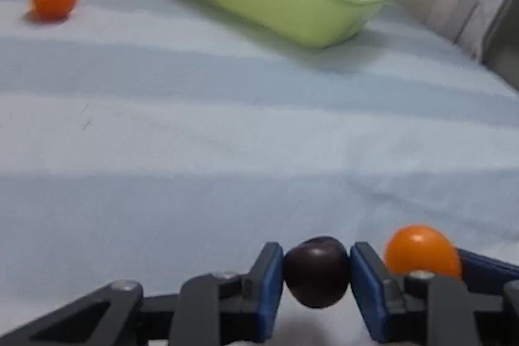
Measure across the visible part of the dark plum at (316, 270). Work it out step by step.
Real size ≈ 2.2 cm
Opposite edges: (304, 241), (331, 305)
Apparent size = sqrt((331 - 304)^2 + (305 - 241)^2) = 69 px
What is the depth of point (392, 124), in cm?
31.7
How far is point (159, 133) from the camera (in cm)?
21.5
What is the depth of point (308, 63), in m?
0.347
